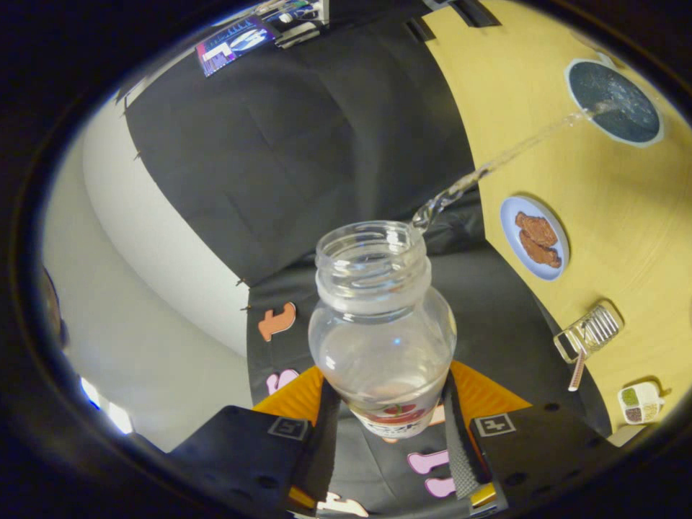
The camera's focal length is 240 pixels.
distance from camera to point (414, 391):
81 millimetres
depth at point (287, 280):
1367 millimetres
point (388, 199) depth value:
1076 millimetres
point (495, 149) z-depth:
327 millimetres
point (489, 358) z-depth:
498 millimetres
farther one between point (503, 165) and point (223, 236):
Point (223, 236)
